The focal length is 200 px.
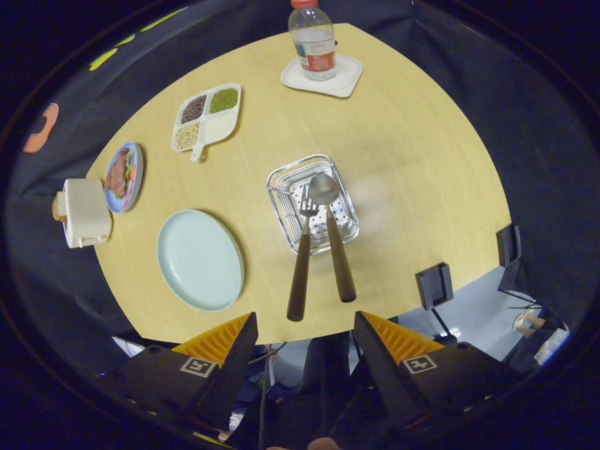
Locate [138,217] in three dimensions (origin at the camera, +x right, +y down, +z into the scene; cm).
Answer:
(-40.5, -2.3, 37.9)

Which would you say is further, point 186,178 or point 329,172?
point 186,178

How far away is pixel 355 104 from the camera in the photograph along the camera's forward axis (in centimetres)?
27.1

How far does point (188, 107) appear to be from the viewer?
12.61 inches

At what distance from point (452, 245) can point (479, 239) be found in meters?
0.066

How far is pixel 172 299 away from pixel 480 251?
0.651 meters

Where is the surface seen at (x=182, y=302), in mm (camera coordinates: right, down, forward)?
(-271, 200, 366)

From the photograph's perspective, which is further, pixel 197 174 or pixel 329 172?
pixel 197 174

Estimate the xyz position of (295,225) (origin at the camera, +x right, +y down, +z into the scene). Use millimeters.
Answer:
(-6, 1, 304)

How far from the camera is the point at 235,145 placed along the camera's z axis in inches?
12.46

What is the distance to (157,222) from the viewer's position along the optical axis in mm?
363

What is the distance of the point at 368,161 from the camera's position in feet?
0.905

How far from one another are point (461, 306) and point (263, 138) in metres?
1.463

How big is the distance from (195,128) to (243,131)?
11.5 cm

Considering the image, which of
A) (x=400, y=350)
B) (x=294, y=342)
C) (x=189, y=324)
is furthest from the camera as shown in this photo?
(x=294, y=342)

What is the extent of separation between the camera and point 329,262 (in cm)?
29.7

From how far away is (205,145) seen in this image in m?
0.329

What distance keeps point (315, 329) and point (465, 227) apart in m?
0.327

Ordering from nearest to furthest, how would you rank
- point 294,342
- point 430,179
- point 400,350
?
point 400,350, point 430,179, point 294,342

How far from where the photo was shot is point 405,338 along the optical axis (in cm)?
8.4

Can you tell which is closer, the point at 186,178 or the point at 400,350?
the point at 400,350

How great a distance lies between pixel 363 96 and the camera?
10.50 inches

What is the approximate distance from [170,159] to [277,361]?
1.471m
